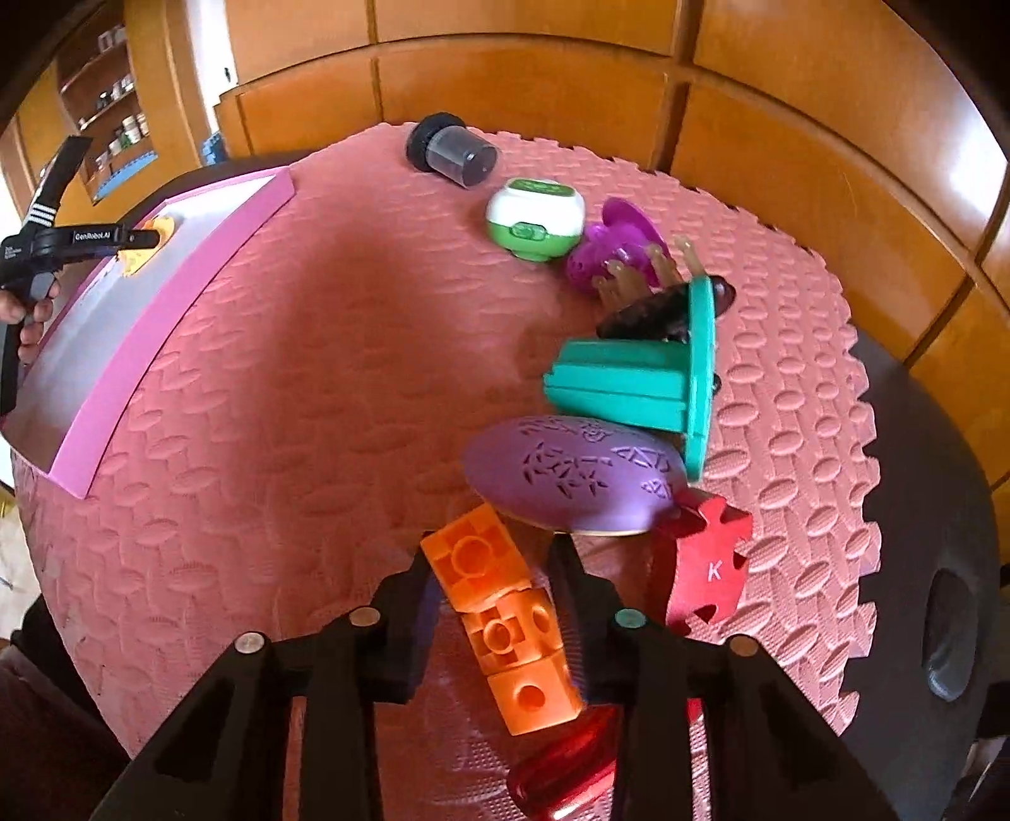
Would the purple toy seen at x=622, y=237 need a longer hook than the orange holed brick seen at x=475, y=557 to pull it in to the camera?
Yes.
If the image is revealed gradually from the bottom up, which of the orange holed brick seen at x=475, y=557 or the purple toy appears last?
The purple toy.
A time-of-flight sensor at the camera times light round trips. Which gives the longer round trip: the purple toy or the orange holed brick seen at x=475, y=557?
The purple toy.
